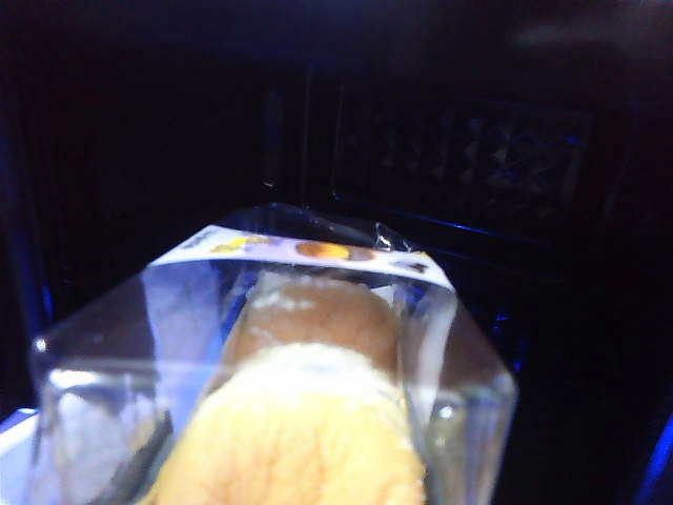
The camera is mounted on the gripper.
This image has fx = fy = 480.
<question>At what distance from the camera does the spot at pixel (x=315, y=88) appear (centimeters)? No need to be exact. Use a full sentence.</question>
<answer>The estimated depth of the spot at pixel (x=315, y=88) from the camera is 46 centimeters.</answer>
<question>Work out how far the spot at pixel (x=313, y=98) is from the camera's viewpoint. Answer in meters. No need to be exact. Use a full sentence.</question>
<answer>The distance from the camera to the spot at pixel (x=313, y=98) is 0.47 meters.</answer>
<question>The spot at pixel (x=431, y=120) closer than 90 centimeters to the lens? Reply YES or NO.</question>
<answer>YES</answer>
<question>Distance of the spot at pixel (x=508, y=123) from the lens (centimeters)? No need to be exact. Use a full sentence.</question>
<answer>The estimated depth of the spot at pixel (x=508, y=123) from the camera is 42 centimeters.</answer>
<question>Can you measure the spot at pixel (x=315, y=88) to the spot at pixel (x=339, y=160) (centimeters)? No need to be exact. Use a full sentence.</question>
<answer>As the crow flies, the spot at pixel (x=315, y=88) to the spot at pixel (x=339, y=160) is 7 centimeters.</answer>
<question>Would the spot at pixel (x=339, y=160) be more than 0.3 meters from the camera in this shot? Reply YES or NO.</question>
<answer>YES</answer>
